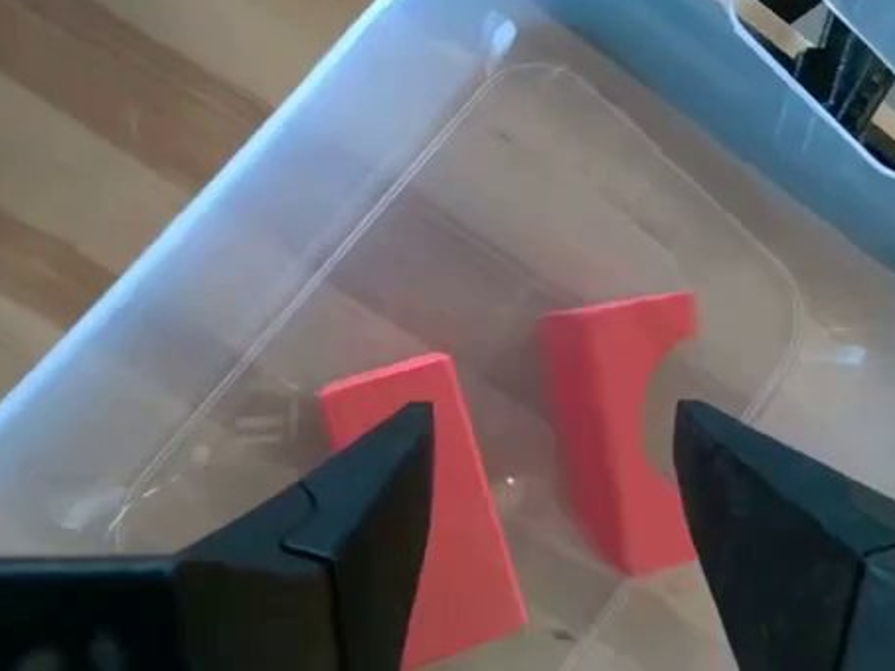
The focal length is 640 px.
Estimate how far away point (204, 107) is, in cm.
16.4
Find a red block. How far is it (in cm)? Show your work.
Location: (609, 342)
Edges: (615, 303), (652, 570)
Apparent size = sqrt((652 - 615)^2 + (570 - 303)^2) = 270 px
Physical size ≈ 7.2 cm
Depth = focal length * physical size / apparent size = 640 * 7.2 / 270 = 17.1 cm
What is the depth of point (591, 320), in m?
0.161
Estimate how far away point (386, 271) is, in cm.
17.0
